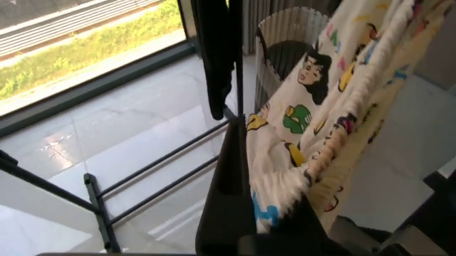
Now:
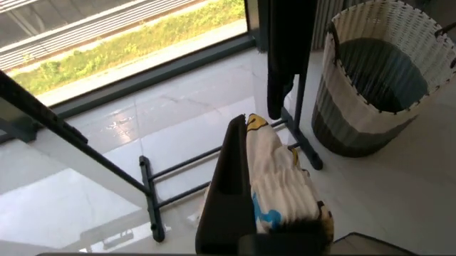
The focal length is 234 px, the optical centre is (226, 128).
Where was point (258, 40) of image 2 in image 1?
[197, 47]
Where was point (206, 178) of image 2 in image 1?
[160, 186]
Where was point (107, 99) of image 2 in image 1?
[37, 119]
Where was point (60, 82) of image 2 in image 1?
out of view
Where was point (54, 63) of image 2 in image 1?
out of view
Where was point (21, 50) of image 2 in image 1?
out of view
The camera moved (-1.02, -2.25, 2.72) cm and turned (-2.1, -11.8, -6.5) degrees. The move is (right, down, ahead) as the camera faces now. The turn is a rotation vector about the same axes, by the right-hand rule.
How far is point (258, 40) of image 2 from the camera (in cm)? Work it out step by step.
Same point in image 1: (197, 47)
Lens distortion: small
With the camera's turn undone = (197, 47) rotated by (2.1, 11.8, 6.5) degrees = (255, 37)
Parallax in x = 255 − 258 = -3 px, too small to triangulate
Depth ≈ 110.3 cm
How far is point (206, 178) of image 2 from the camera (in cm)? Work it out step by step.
Same point in image 1: (160, 186)
Lens distortion: small
With the camera's turn undone = (160, 186) rotated by (2.1, 11.8, 6.5) degrees = (205, 170)
Parallax in y = 170 − 178 = -8 px, too small to triangulate
Depth ≈ 82.4 cm
